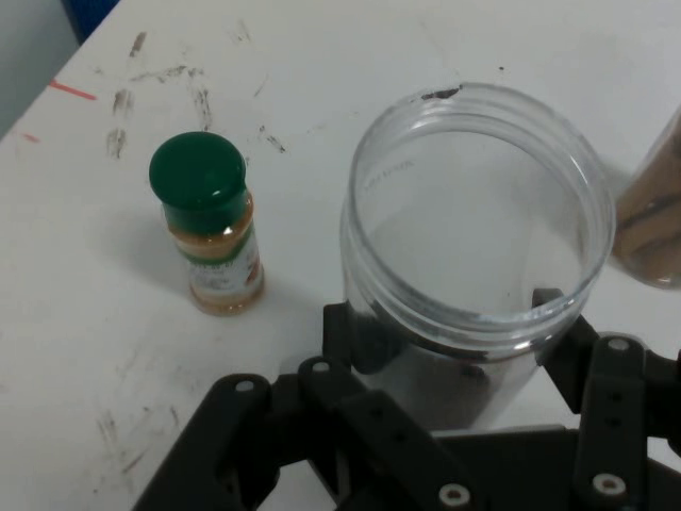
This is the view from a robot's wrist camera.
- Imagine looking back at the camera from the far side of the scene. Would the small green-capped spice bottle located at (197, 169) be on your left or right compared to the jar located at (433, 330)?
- right
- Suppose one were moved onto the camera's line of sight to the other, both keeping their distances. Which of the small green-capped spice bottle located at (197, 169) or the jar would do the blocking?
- the jar
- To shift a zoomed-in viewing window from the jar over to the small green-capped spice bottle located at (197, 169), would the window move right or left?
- left
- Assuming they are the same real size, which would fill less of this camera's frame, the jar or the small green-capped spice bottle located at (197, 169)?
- the small green-capped spice bottle
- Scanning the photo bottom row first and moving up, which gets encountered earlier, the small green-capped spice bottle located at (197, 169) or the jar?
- the jar
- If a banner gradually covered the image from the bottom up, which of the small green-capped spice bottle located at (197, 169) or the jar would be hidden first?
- the jar
